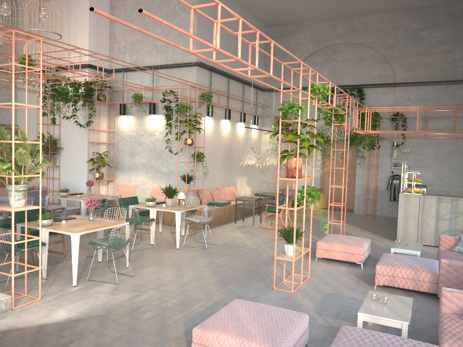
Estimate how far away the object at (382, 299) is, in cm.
469.1
